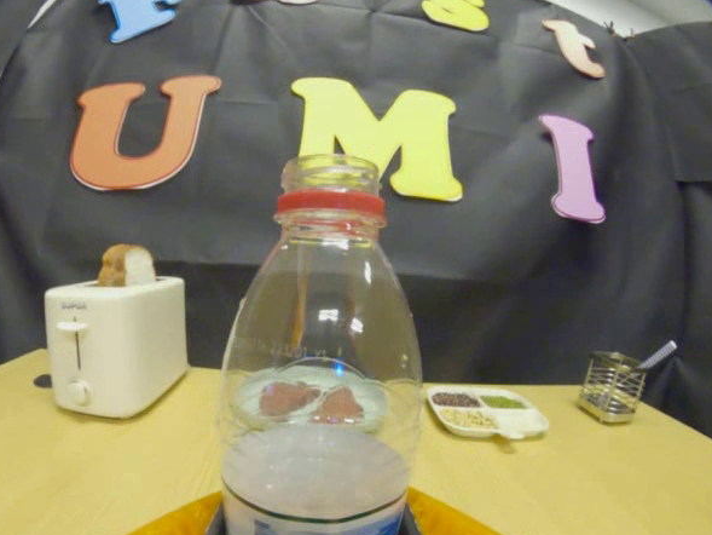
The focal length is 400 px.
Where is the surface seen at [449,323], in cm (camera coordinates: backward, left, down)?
(-74.2, -18.0, 11.8)

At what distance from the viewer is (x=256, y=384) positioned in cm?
8.7

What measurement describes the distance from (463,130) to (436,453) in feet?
2.394

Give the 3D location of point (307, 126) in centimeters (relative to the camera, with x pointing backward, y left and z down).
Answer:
(-73.3, 8.4, -32.2)

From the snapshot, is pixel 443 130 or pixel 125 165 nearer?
pixel 125 165

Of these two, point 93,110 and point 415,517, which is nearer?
point 415,517

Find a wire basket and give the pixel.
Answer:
(612, 386)

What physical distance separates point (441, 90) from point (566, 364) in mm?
757

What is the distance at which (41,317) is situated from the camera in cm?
60.8

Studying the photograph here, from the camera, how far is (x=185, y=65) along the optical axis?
710 mm

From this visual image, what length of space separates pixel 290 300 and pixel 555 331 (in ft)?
2.793

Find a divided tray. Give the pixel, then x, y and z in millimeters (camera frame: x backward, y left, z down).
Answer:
(487, 412), at (-471, -180, 208)

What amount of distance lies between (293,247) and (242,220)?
61.7cm

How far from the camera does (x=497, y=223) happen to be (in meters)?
0.779

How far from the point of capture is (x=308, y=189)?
0.336 ft

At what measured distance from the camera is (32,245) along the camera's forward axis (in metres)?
0.602

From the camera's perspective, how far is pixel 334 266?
0.098 m

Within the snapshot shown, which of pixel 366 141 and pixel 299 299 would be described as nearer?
pixel 299 299

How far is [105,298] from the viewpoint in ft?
1.144
